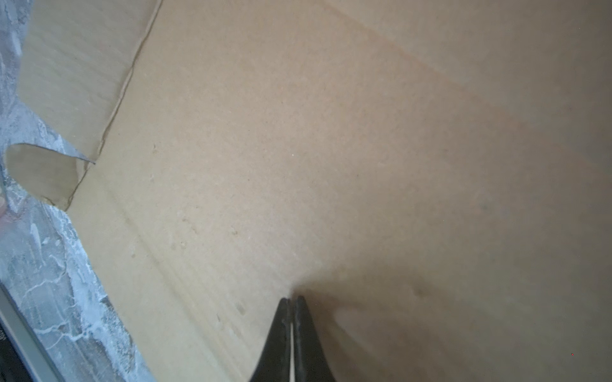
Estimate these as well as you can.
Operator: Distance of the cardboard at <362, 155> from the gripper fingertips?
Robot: ~6.9 cm
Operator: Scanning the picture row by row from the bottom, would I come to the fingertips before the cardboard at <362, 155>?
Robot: yes
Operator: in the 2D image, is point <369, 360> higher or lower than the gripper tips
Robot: lower
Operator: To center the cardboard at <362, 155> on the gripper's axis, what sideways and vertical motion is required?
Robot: 3.0 cm right / 5.9 cm up
